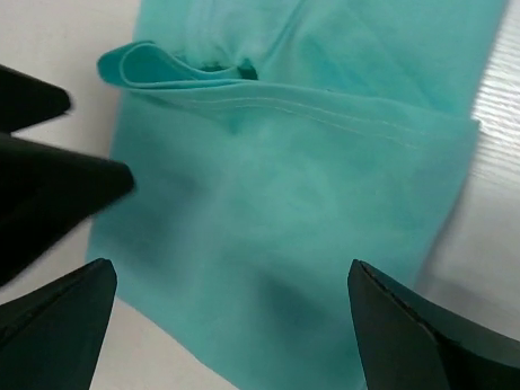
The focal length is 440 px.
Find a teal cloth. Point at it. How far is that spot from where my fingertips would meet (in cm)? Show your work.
Where the fingertips would meet: pixel (230, 270), depth ≈ 14.9 cm
Teal cloth: pixel (325, 162), depth ≈ 23.1 cm
Ahead = object depth - fingertip depth = 23.1 - 14.9 = 8.2 cm
Right of the fingertips ≈ 4.6 cm
Down from the fingertips ≈ -4.7 cm
Distance = sqrt(ahead^2 + right^2 + down^2) = sqrt(8.2^2 + 4.6^2 + (-4.7)^2) = 10.5 cm
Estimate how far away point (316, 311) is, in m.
0.24
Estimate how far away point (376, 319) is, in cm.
11.9
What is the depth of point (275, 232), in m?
0.25
